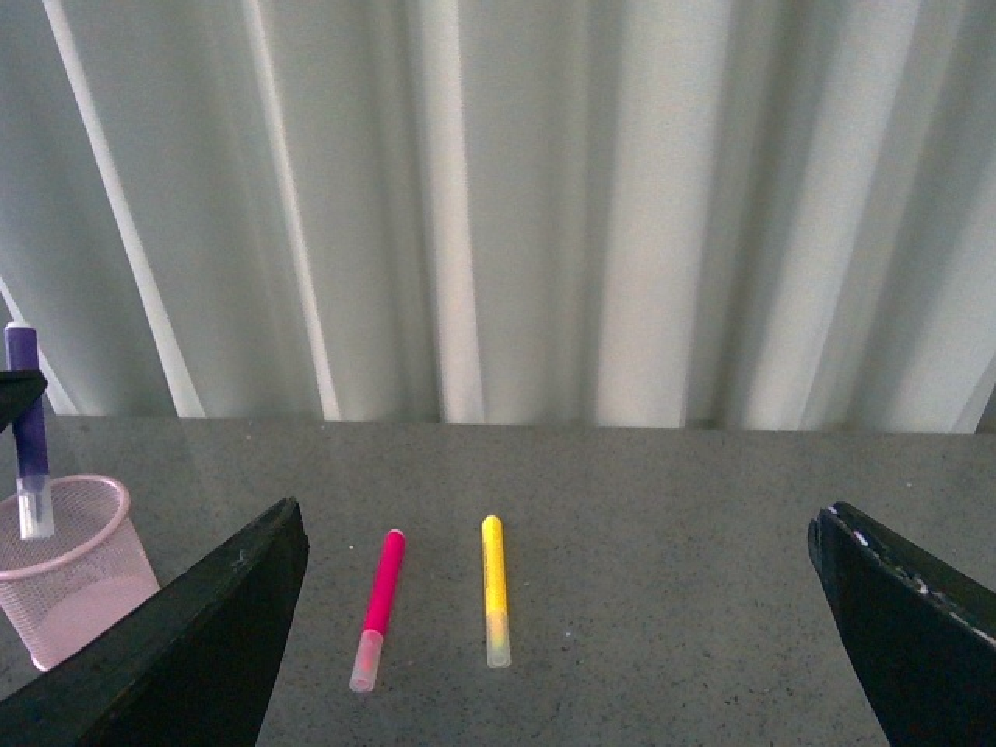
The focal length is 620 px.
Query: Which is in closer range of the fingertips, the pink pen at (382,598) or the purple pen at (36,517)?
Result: purple pen
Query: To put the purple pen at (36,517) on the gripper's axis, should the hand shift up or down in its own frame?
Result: down
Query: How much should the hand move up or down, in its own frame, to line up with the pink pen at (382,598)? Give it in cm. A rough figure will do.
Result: 28 down
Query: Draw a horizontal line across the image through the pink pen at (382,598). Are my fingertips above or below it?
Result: above
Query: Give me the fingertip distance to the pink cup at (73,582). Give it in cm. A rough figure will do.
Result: 39
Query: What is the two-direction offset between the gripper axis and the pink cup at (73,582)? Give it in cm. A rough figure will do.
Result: 26 left, then 22 down
